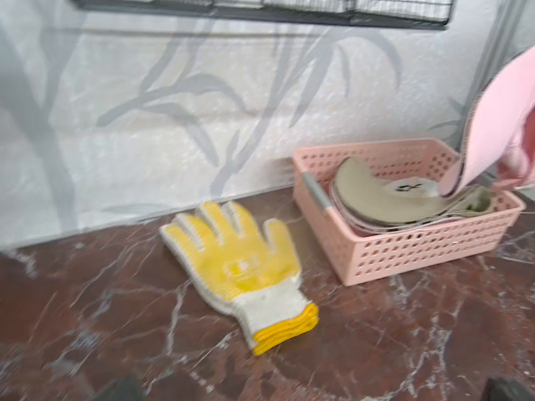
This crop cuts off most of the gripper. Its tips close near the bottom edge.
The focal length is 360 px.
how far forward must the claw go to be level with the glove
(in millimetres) Approximately 289 millimeters
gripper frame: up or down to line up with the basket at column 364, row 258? Down
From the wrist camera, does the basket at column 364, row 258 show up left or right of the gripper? Right
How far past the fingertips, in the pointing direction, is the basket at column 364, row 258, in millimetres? Approximately 290 millimeters
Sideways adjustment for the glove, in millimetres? Left by 82 millimeters
